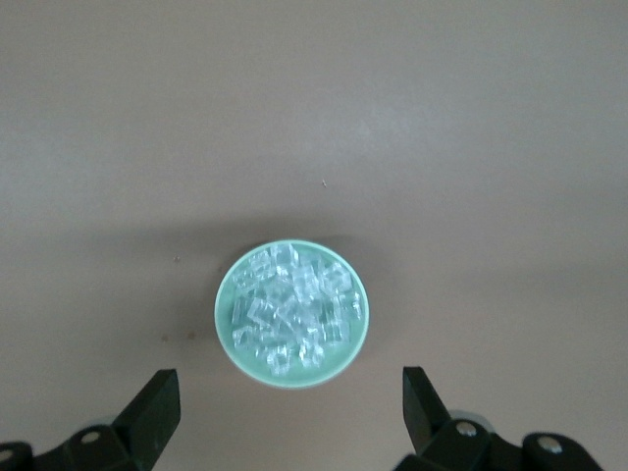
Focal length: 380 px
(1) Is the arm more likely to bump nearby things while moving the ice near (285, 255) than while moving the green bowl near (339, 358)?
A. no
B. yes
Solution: A
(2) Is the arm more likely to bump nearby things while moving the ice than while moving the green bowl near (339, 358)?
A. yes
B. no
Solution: B
